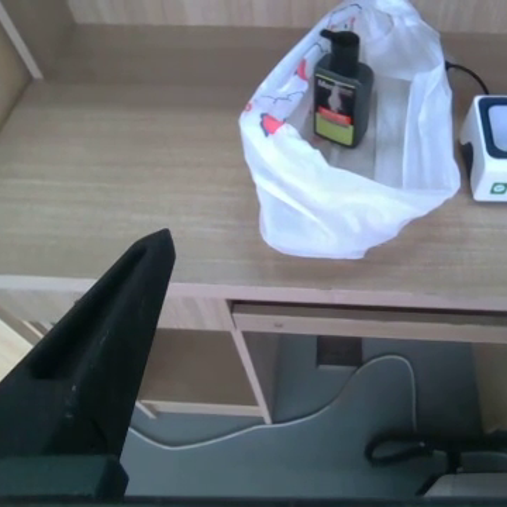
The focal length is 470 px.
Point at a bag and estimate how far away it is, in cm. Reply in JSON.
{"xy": [341, 199], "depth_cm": 44.2}
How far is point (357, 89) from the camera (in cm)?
52.0
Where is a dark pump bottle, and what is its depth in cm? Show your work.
Position in the image: (344, 76)
Endpoints: (343, 31), (343, 144)
Span in the image = 144 - 31 = 113 px
Physical span ≈ 13.1 cm
Distance from the camera = focal length × physical span / span in the image = 470 × 13.1 / 113 = 54.5 cm
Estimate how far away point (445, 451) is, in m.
1.061
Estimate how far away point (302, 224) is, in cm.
44.6
